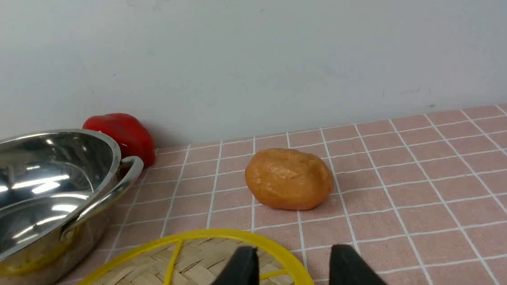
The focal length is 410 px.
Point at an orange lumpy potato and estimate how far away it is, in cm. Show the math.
Location: (288, 179)
Edge pixels: (245, 174), (333, 184)
Apparent size = √((333 - 245)² + (184 - 174)²) = 89 px
Real size ≈ 9.4 cm
Depth = focal length × real size / apparent size = 410 × 9.4 / 89 = 43.3 cm
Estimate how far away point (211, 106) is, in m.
0.585
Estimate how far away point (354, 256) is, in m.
0.105
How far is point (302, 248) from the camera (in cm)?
38.4
